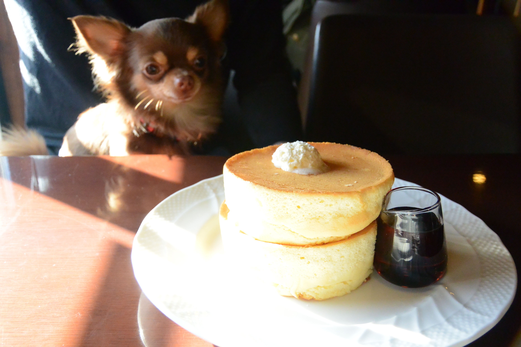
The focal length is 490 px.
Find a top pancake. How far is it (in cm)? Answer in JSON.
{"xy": [325, 182], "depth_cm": 34.2}
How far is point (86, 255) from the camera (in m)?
0.369
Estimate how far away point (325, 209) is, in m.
0.325
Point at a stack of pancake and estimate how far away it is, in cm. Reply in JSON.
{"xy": [306, 219], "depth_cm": 32.8}
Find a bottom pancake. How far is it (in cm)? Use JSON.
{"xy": [303, 260], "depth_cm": 33.6}
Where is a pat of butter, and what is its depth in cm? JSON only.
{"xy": [299, 158], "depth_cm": 35.8}
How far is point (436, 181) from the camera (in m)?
0.482
